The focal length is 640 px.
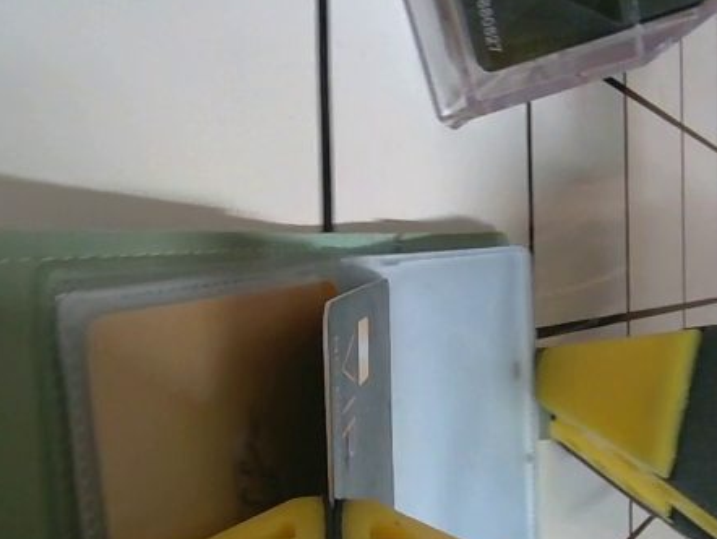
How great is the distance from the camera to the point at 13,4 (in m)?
0.087

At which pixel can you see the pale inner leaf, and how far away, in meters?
(458, 393), 0.156 meters

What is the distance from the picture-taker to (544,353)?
0.592ft

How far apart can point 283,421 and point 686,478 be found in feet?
0.316

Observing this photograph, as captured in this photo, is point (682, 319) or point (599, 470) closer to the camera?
point (599, 470)

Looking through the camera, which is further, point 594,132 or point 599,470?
point 594,132

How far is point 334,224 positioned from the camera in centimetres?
13.8

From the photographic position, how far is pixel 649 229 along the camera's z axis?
1.044 ft

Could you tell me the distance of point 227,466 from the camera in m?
0.104

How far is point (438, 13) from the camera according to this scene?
17.0cm

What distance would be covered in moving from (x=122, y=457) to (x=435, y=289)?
83 millimetres

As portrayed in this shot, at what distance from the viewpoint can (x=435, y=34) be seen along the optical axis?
0.559 feet

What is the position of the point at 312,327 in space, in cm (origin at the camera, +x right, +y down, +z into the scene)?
(-0.9, 1.1, 12.2)

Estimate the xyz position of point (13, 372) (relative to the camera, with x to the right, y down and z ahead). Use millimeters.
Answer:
(-46, 14, 82)

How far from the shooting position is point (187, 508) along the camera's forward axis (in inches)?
3.84

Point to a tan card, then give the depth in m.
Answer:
(182, 426), 0.098 m

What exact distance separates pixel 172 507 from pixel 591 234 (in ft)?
0.679

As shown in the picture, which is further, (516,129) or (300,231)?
(516,129)
